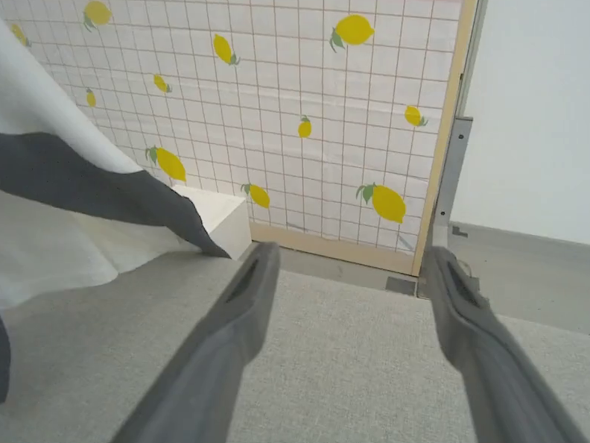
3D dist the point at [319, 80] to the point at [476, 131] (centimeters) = 37.7
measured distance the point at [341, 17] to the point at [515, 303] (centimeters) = 69.6
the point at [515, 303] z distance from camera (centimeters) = 77.3
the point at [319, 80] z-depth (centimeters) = 71.0
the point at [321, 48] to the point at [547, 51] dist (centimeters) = 44.5
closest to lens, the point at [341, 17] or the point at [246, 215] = point at [341, 17]
